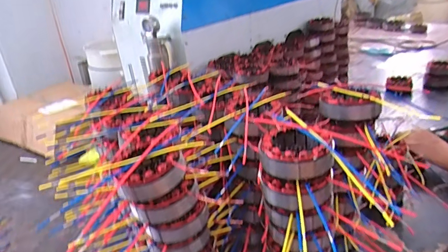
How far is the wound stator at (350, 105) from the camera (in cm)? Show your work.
Edges: (318, 106), (382, 106)
Real size ≈ 9.7 cm
Size in the image = 382 − 318 = 64 px
Focal length ≈ 360 px
Depth = focal length × real size / size in the image = 360 × 9.7 / 64 = 54.6 cm
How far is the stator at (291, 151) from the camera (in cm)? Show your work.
Edges: (259, 159), (333, 159)
Real size ≈ 9.0 cm
Size in the image = 333 − 259 = 74 px
Depth = focal length × real size / size in the image = 360 × 9.0 / 74 = 43.8 cm
